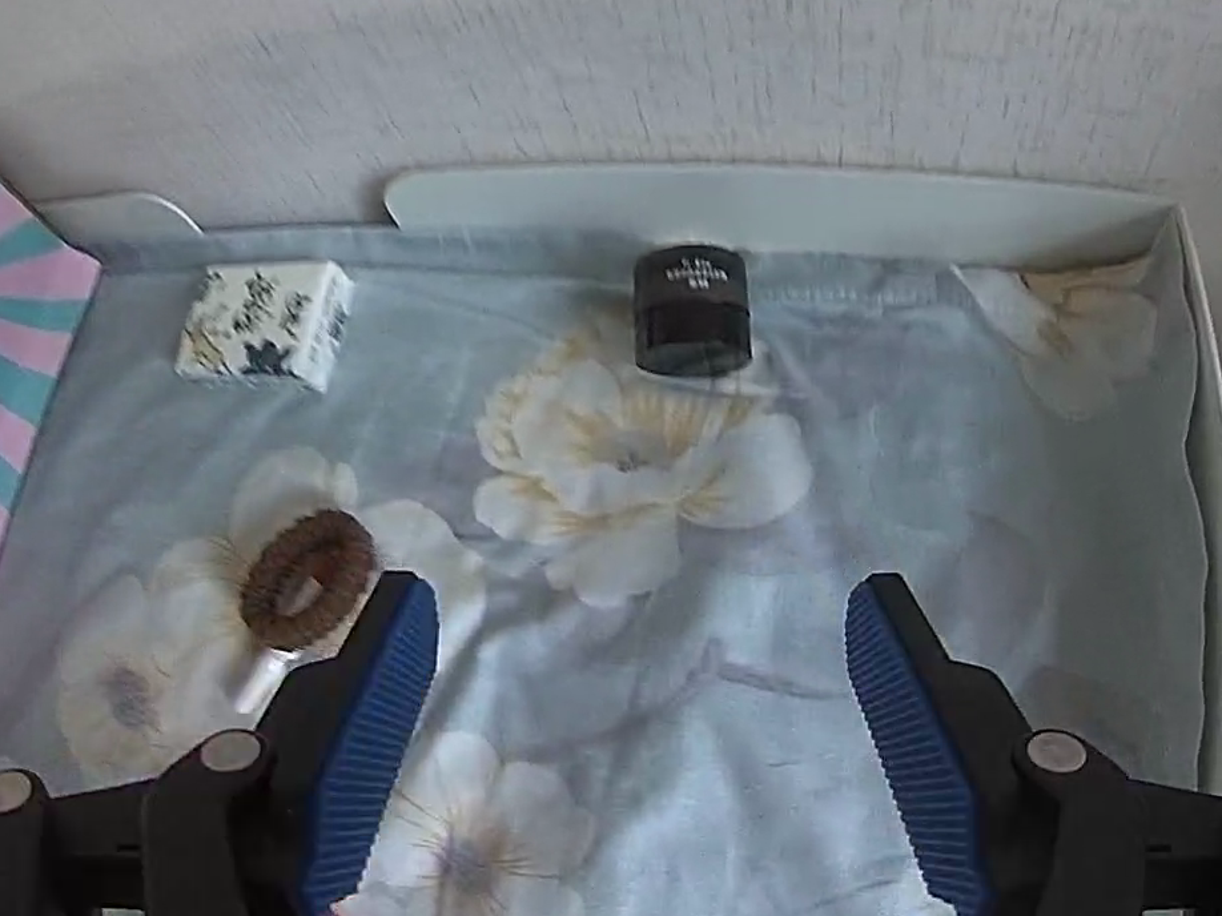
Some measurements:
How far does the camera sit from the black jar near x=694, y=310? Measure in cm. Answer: 22
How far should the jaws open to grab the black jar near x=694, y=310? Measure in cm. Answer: 3
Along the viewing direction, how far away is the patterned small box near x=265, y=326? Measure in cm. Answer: 26
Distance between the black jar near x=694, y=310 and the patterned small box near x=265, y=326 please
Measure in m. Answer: 0.15
